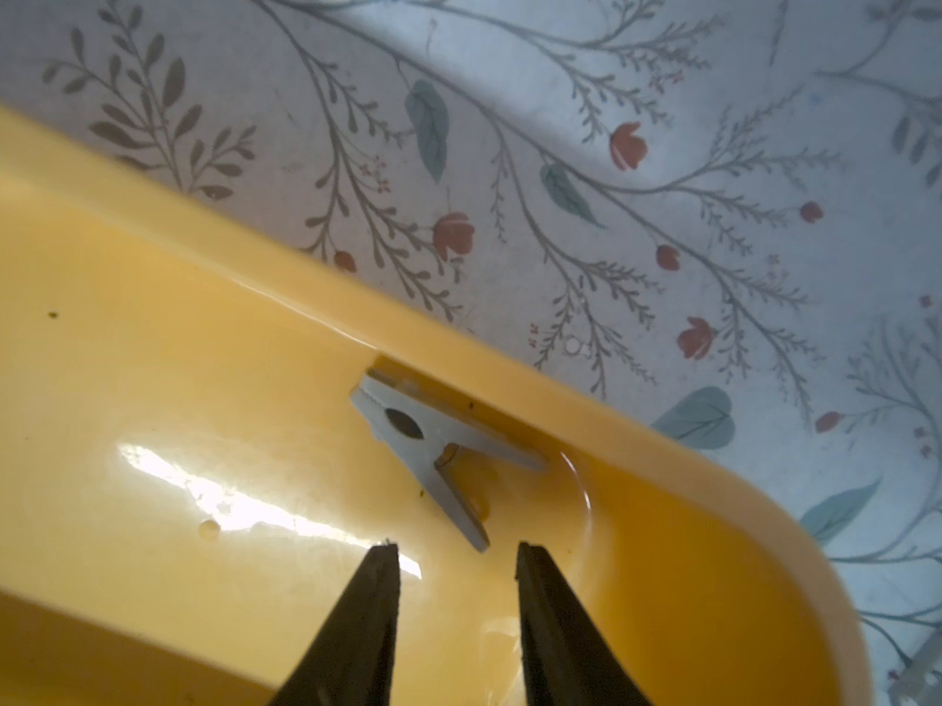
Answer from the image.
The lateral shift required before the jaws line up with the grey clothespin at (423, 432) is 10mm left.
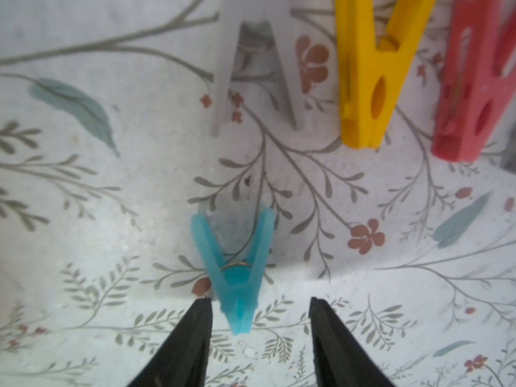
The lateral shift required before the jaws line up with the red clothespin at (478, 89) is 72mm right.
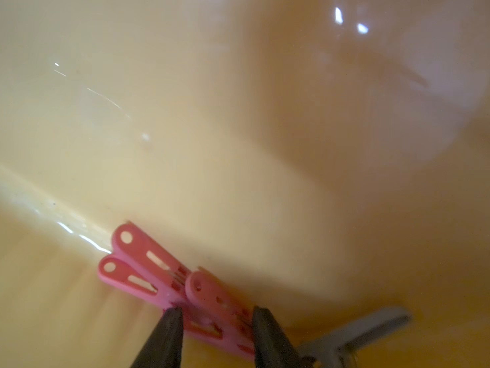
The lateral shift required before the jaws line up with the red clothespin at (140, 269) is 33mm left.
